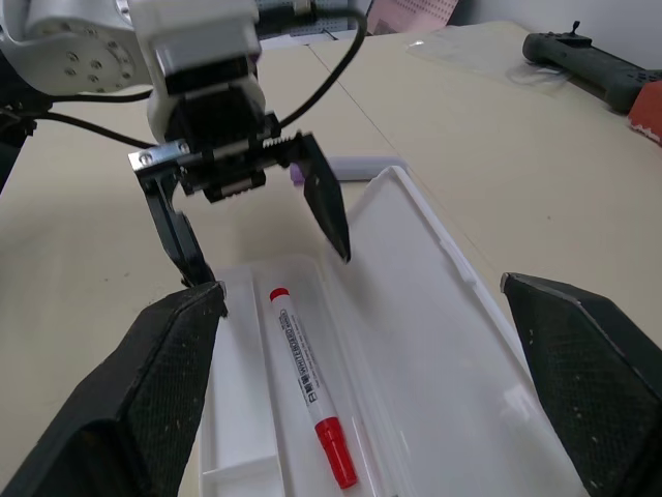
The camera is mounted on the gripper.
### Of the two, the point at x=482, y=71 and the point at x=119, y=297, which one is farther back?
the point at x=482, y=71

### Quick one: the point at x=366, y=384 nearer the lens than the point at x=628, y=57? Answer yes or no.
yes

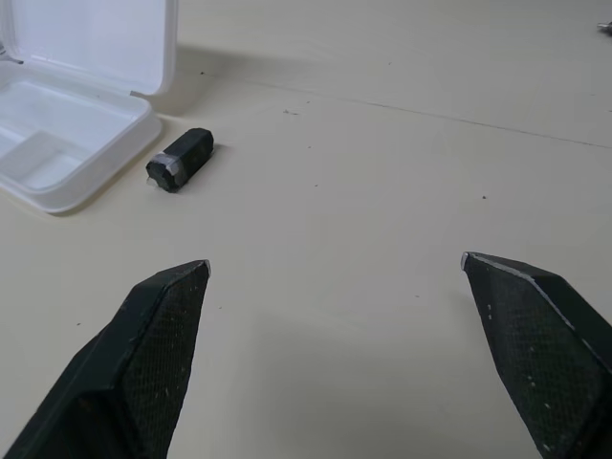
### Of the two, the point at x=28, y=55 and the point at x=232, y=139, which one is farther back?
the point at x=28, y=55

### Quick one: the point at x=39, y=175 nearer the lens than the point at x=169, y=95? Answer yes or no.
yes

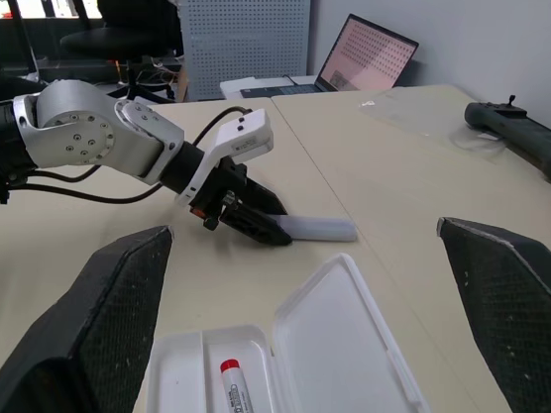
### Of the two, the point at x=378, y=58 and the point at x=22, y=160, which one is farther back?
the point at x=378, y=58

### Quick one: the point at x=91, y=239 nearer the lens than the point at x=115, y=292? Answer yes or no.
no

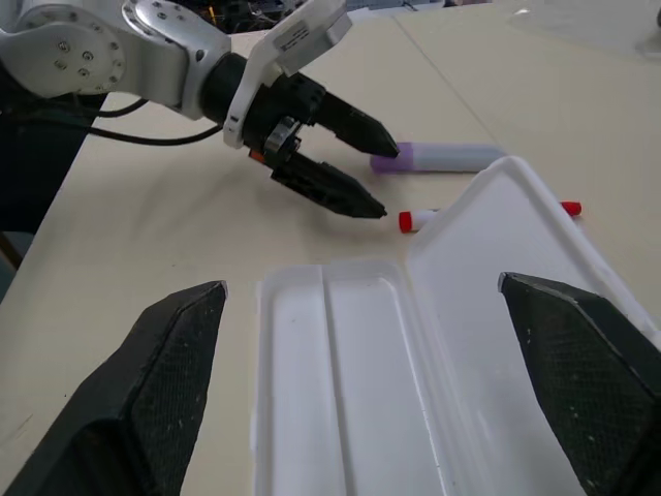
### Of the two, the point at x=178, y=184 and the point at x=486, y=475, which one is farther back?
the point at x=178, y=184

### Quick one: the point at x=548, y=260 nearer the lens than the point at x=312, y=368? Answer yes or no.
yes

